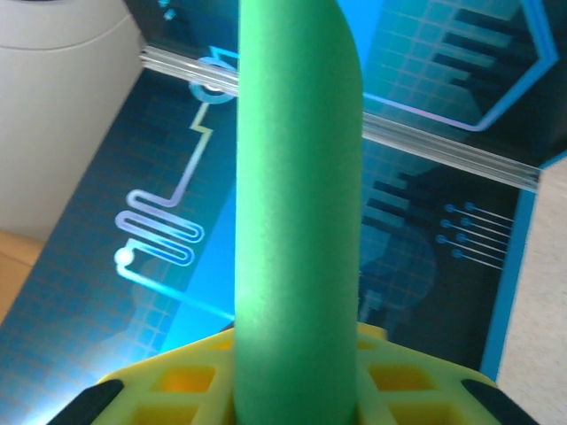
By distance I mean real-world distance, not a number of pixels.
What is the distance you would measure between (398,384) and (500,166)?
82.8 centimetres

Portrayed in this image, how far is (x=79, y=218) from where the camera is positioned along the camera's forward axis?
778 mm

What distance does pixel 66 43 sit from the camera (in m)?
1.47

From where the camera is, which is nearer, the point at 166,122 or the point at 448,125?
the point at 448,125

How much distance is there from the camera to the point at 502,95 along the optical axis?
594mm

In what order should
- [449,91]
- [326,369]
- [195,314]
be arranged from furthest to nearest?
[195,314] → [449,91] → [326,369]

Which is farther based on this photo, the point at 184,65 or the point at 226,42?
the point at 184,65

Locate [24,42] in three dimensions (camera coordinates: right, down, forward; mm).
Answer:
(-1068, -714, 1410)

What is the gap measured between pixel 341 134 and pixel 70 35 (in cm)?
185.2

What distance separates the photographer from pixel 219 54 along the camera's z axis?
0.80m

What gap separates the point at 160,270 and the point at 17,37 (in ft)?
4.43

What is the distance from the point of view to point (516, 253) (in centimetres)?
69.9

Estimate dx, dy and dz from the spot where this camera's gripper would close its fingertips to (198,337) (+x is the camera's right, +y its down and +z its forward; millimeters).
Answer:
(-174, 210, 601)

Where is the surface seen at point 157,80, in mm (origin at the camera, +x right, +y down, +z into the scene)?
(-319, -341, 863)

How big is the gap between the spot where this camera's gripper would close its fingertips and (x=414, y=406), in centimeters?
4.1

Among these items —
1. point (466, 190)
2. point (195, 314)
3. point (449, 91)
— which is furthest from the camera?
point (466, 190)

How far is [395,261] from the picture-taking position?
73.3 centimetres

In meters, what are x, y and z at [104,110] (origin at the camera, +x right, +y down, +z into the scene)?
(-0.867, -0.508, 1.650)

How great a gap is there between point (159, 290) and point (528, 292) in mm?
698

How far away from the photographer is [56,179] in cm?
154.9

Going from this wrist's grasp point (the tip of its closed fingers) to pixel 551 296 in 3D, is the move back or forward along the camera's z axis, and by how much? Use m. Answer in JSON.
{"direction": "forward", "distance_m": 0.444}

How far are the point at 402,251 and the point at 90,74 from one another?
1563 millimetres

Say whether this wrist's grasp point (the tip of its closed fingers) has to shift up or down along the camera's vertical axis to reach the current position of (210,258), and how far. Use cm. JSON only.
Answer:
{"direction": "down", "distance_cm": 5.5}

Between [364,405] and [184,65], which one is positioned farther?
[184,65]

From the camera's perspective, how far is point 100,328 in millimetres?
712

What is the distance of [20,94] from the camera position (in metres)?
1.35

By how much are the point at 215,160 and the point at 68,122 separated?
44.17 inches
